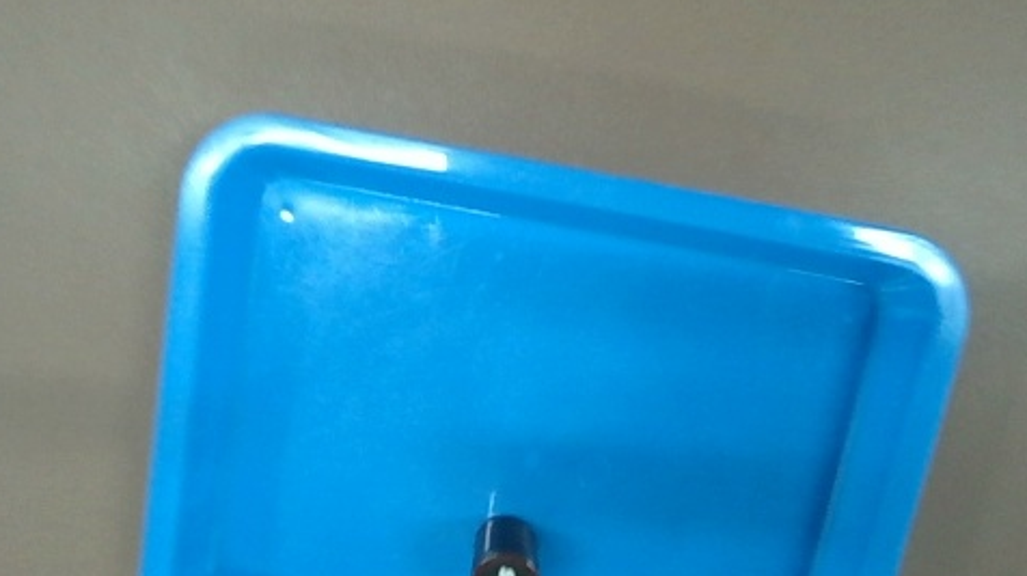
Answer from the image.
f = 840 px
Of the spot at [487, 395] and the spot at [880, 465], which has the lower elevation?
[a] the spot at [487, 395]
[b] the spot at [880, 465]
a
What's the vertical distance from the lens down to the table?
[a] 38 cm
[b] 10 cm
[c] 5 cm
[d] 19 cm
a
